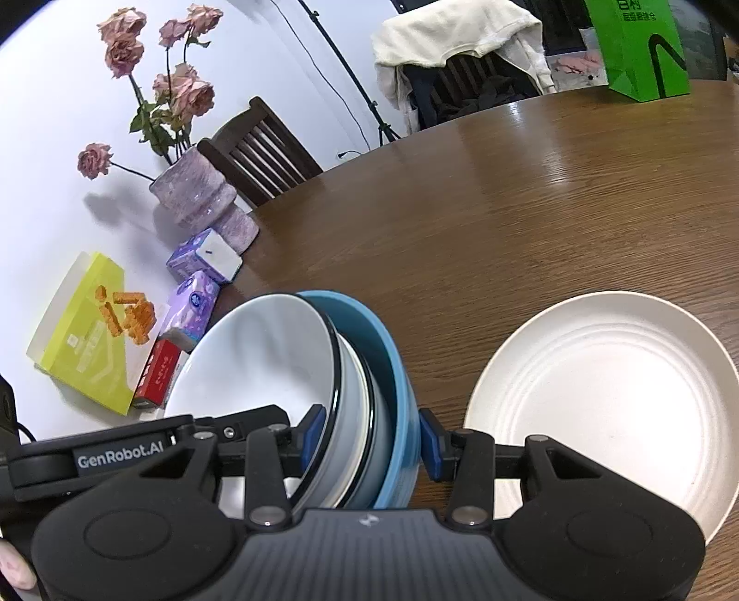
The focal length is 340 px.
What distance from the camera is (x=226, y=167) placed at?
31.56 inches

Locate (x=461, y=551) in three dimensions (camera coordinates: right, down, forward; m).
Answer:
(0.015, 0.037, 0.048)

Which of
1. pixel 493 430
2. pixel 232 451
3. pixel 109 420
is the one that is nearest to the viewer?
pixel 232 451

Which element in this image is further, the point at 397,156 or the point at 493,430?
the point at 397,156

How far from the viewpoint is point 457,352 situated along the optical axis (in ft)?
0.990

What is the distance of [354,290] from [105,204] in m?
0.554

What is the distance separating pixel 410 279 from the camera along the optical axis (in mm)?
384

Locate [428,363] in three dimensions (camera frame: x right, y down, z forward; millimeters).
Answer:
(52, 27, 310)

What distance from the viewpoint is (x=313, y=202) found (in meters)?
0.650

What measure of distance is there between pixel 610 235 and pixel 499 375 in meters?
0.211

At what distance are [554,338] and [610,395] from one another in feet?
0.201

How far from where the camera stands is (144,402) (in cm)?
45.7

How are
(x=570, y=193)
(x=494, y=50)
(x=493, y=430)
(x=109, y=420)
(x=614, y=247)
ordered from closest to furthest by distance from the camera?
(x=493, y=430) → (x=614, y=247) → (x=570, y=193) → (x=109, y=420) → (x=494, y=50)

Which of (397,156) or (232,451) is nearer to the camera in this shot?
(232,451)

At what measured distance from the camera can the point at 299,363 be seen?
0.165 metres

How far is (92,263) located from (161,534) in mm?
571

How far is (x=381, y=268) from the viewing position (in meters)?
0.419

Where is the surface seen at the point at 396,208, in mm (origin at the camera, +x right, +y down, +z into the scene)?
(37, -185, 485)

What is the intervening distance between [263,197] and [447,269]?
0.753m

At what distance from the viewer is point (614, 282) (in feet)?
0.831

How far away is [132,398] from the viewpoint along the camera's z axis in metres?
0.455

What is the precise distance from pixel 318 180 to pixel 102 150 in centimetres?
47.8

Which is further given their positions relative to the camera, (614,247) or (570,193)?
(570,193)
